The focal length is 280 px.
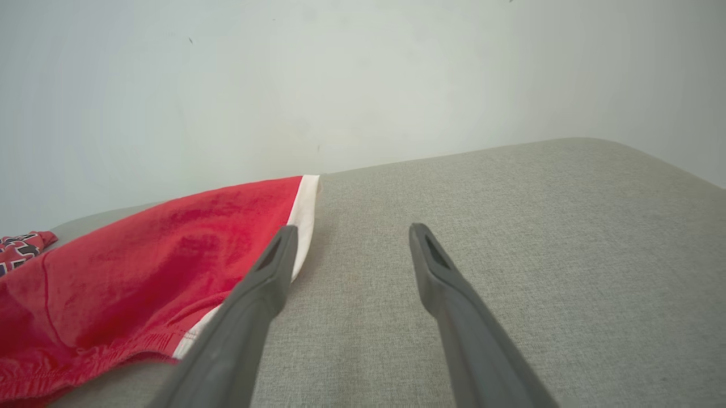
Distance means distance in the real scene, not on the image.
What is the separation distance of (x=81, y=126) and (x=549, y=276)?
2.937 ft

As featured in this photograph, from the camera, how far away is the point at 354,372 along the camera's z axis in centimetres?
17.3

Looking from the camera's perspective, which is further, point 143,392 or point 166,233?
point 166,233

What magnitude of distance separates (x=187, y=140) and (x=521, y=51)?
687mm

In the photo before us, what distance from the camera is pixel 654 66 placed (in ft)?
1.563

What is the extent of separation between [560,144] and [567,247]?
276 millimetres

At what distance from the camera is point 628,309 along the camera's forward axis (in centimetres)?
17.1

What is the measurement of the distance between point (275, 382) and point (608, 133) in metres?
0.721

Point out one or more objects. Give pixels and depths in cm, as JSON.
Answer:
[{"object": "garment", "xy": [141, 266], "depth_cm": 21.2}]

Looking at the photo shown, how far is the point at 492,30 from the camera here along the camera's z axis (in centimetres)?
47.1

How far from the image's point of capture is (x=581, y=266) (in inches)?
8.01

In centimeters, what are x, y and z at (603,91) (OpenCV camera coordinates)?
(45.1, -25.6, 50.7)

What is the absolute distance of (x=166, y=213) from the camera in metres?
0.220

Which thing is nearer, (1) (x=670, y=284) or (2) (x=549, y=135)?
(1) (x=670, y=284)

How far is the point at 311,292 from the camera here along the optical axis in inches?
8.96

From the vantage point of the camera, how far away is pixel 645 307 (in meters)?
0.169

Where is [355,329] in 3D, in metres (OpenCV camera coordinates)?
(-0.007, 0.074, 0.196)

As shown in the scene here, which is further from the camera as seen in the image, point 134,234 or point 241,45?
point 241,45
